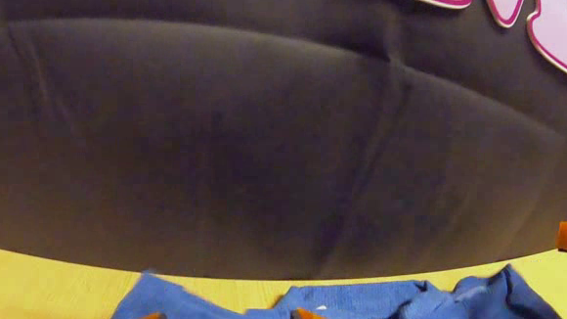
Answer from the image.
Question: Which of these is closer to the viewer: the surface at (399, 44) or the surface at (133, 76)? Return JSON.
Answer: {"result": "surface at (133, 76)"}

Question: Which one is more in the foreground, the surface at (260, 216) or the surface at (215, 79)? Return JSON.
Answer: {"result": "surface at (215, 79)"}

Question: Tell me the distance from the camera to the black cloth wall at (207, 138). Use cm. Return JSON.
Answer: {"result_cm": 20.8}

Question: Could you estimate how far the surface at (195, 104) is from the camera? Use cm. Return JSON.
Answer: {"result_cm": 19.7}

Question: camera to the surface at (46, 309) distance pls
Use cm. Return JSON.
Answer: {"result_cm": 20.9}

Question: Tell me the distance from the camera to the surface at (222, 69). Use cm. Return JSON.
Answer: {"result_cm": 19.3}

Question: Estimate the distance that separates the surface at (46, 309) and the black cloth wall at (207, 138). Use cm. Return JSON.
Answer: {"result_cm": 25.8}

Question: what is distance between the surface at (260, 216) and the surface at (215, 79)
Use cm. Return JSON.
Answer: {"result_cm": 12.2}

